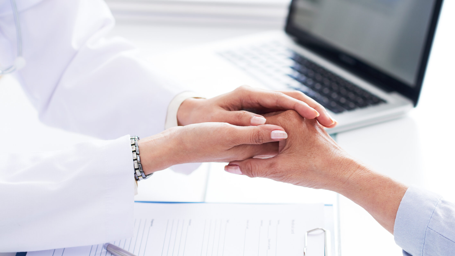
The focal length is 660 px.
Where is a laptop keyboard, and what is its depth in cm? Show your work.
Position in the image: (300, 77)
Opposite edges: (222, 52), (384, 102)
Size in pixels = sqrt((384 - 222)^2 + (102 - 52)^2) = 170 px
Actual size ≈ 23.1 cm
Depth = focal length * actual size / size in pixels = 660 * 23.1 / 170 = 89.7 cm
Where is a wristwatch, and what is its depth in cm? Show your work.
Position in the image: (137, 160)
Opposite edges: (132, 136), (141, 179)
Size in pixels = sqrt((141 - 132)^2 + (179 - 136)^2) = 44 px
Actual size ≈ 4.4 cm
Depth = focal length * actual size / size in pixels = 660 * 4.4 / 44 = 66.0 cm
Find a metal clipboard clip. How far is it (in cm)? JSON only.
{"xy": [325, 255], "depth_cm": 62.6}
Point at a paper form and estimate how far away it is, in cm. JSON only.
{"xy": [195, 255], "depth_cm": 62.8}
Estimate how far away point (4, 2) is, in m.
0.795
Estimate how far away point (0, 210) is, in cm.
61.4
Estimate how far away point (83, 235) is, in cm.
63.1
